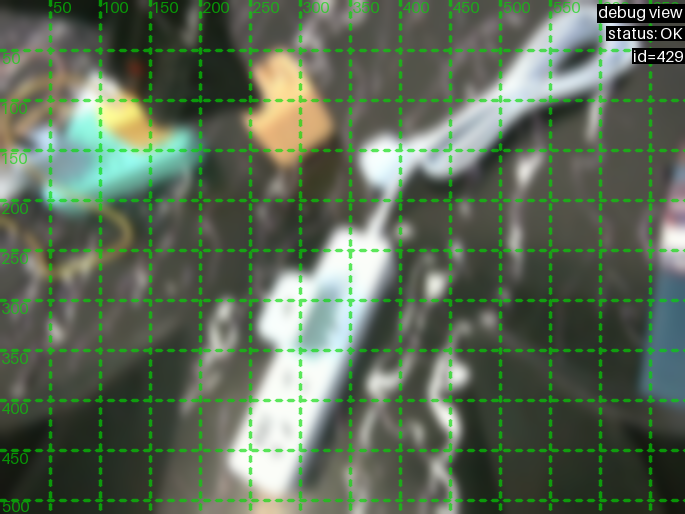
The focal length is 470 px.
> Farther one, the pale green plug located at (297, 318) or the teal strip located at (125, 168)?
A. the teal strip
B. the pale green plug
A
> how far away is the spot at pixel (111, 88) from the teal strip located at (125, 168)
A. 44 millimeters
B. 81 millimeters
B
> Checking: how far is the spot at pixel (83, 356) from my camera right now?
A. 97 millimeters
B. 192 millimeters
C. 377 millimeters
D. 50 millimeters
C
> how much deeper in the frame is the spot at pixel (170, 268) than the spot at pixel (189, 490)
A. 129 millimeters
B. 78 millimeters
B
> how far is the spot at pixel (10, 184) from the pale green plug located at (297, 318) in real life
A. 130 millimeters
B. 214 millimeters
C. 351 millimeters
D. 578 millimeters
C
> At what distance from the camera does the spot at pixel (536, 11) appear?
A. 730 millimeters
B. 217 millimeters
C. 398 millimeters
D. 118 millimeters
C
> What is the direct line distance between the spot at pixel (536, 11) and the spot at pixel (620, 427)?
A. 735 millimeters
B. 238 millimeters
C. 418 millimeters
C
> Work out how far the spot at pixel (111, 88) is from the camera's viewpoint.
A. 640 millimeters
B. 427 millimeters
B
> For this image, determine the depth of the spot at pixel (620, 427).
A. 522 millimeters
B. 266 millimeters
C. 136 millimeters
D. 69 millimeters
D
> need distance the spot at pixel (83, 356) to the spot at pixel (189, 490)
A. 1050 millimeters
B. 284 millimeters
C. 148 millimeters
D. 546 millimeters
C
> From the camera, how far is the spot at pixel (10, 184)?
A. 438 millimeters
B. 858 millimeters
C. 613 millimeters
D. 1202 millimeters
A
